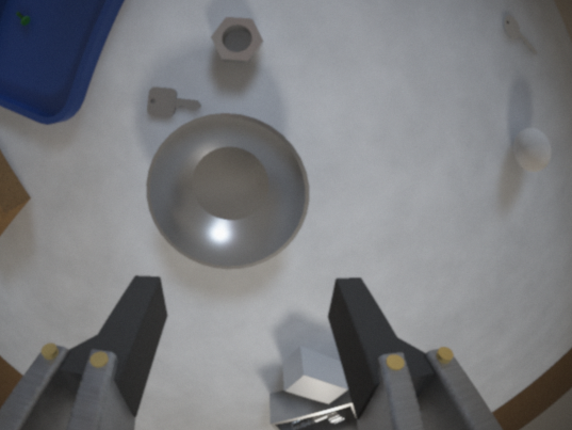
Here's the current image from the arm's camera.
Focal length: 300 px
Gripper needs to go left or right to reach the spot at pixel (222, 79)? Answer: left
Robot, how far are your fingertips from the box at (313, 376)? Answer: 23.6 cm
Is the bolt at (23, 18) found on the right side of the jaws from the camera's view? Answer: no
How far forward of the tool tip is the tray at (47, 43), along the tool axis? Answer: 15.9 cm
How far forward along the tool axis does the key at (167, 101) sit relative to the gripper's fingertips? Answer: 15.4 cm
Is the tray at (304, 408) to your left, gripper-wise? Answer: no
